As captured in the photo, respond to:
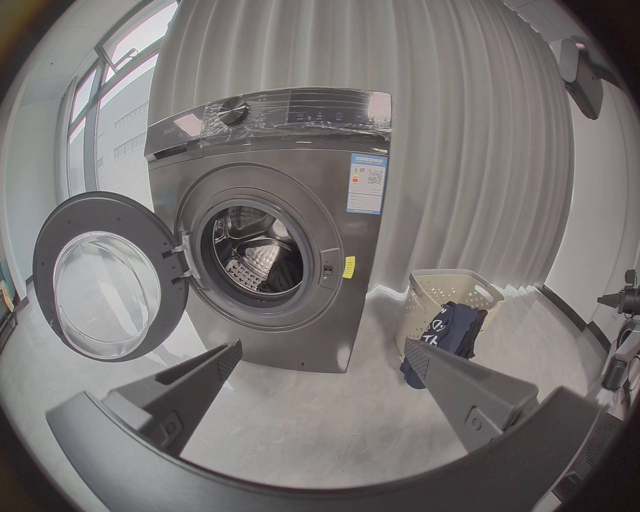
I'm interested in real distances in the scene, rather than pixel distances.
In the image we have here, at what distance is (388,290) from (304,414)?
0.86 meters

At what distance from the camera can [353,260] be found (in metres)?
0.36

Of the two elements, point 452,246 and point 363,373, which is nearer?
point 363,373

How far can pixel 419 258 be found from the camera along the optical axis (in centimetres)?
94.7

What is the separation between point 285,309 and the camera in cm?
44.5

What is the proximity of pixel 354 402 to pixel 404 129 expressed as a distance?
120.1 centimetres

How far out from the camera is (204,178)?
316 millimetres

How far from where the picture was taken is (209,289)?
1.491 feet

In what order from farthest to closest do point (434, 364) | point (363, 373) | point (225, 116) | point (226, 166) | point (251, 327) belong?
point (363, 373), point (251, 327), point (226, 166), point (225, 116), point (434, 364)

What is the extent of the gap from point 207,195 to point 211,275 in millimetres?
223

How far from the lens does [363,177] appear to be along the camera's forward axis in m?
0.29

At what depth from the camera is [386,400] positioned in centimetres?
47.4

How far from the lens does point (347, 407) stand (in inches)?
18.22

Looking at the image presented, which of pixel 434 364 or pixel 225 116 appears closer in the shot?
pixel 434 364

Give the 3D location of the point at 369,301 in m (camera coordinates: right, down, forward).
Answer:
(0.296, 0.276, 0.996)

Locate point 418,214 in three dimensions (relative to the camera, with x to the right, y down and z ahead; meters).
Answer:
(0.525, -0.218, 0.828)

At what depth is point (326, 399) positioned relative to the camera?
0.49 m

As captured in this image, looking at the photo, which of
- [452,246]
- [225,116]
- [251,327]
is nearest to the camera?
[225,116]

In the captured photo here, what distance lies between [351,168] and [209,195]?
31.0 cm

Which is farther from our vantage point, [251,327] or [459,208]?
[459,208]

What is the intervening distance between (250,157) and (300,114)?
12.2 centimetres

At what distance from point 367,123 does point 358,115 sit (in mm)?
21

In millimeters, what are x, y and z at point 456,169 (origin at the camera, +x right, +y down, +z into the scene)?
(723, -459, 706)
